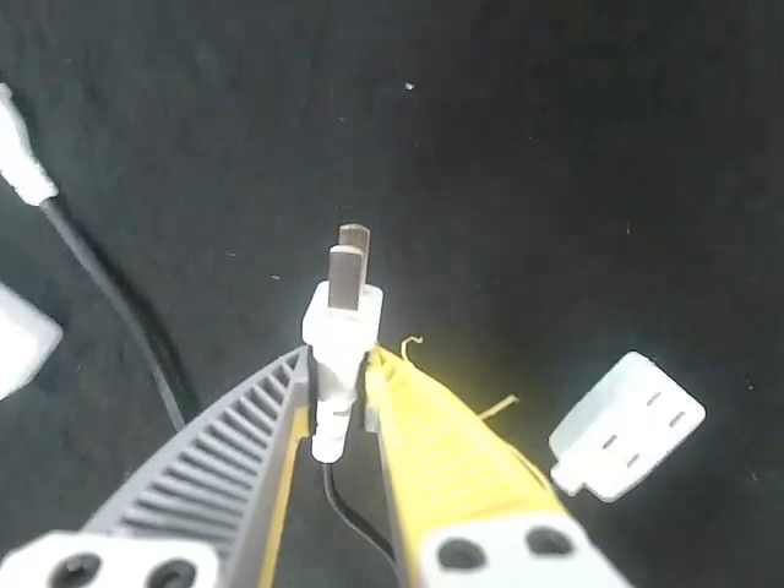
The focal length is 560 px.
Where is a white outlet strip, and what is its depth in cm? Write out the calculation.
Position in the image: (627, 426)
Endpoints: (563, 489), (672, 380)
Size in pixels = √((672 - 563)² + (489 - 380)²) = 154 px
Physical size ≈ 5.6 cm
Distance = focal length × physical size / size in pixels = 560 × 5.6 / 154 = 20.4 cm
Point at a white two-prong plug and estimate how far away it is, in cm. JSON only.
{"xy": [339, 321], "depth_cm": 12.3}
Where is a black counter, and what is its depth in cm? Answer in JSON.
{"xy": [588, 147], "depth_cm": 19.9}
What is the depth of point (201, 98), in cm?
19.9
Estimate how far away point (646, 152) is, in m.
0.20
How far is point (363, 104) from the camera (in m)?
0.20
